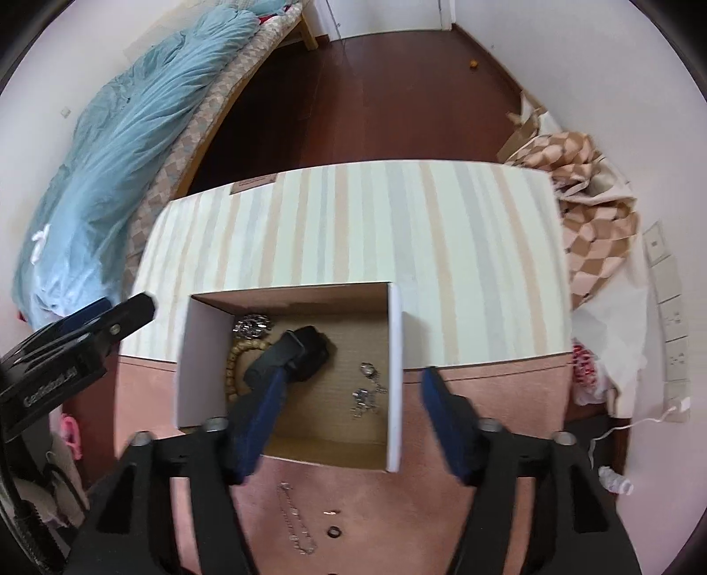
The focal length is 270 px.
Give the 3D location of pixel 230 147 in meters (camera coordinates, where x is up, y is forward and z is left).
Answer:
(0.758, 1.104, 0.598)

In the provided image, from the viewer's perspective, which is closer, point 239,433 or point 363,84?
point 239,433

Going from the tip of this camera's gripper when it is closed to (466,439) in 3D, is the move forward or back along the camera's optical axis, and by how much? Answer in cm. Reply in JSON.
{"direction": "back", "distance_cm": 6.5}

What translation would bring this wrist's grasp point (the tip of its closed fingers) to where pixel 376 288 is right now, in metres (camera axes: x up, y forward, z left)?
(0.045, 0.053, -0.016)

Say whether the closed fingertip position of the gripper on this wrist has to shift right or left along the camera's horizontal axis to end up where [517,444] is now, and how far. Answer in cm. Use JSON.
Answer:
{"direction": "right", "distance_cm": 4.4}

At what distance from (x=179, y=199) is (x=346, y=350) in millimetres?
384

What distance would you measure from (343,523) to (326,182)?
1.189ft

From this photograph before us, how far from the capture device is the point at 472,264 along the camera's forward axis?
0.768 feet

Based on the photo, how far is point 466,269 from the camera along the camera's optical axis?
0.768ft

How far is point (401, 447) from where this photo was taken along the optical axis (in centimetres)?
20.3

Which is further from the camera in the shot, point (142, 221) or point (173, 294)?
point (142, 221)

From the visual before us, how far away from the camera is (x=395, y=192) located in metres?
0.28

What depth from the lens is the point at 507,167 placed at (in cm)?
25.5

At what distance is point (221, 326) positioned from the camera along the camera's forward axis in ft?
0.82

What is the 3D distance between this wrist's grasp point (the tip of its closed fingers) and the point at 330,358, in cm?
11.1

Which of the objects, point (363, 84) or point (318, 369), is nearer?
point (318, 369)

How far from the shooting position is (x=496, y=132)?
80.6 centimetres

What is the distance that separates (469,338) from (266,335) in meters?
0.19

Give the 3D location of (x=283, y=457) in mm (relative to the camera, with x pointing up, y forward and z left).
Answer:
(-103, 155, 45)

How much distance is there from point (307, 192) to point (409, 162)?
125 millimetres

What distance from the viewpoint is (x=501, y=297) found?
0.22m

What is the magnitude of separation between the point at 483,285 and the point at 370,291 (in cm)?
11.3

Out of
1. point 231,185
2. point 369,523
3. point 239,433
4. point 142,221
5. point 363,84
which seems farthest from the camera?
point 363,84

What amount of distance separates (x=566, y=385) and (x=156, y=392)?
0.46 meters

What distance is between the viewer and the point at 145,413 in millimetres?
271

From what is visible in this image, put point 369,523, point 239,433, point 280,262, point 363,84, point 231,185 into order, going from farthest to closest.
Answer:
point 363,84
point 231,185
point 280,262
point 369,523
point 239,433

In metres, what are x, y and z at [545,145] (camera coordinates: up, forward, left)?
(0.356, 0.429, -0.444)
